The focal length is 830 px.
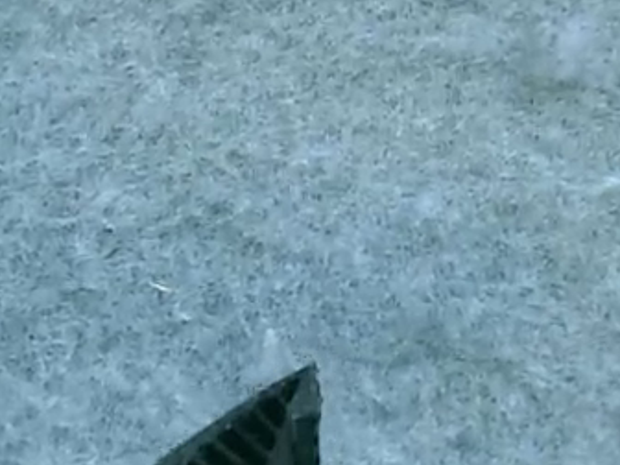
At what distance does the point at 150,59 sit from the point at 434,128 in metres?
0.066

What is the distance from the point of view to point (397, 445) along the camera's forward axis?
0.528 feet

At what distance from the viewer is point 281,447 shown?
0.369 ft

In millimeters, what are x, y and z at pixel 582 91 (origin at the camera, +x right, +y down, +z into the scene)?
(58, -30, 175)

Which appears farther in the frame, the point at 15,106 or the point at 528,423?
the point at 15,106

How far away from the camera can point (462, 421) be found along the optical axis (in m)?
0.160

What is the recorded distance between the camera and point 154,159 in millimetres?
185

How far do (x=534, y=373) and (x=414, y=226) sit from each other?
0.126 feet

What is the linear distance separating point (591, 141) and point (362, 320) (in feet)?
0.199

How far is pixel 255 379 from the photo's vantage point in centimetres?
16.9

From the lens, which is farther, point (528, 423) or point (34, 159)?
point (34, 159)

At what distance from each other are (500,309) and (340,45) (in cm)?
6.8

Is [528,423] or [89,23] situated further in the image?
[89,23]

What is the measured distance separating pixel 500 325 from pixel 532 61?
0.058 m

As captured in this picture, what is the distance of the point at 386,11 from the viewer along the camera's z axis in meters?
0.186

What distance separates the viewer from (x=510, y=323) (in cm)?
16.4

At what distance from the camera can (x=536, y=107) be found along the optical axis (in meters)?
0.175

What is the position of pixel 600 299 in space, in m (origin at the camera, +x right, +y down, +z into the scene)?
(0.058, 0.013, 0.163)

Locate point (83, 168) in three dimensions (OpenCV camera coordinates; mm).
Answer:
(-49, -14, 187)

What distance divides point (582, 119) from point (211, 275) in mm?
85

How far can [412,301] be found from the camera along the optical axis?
0.168 m
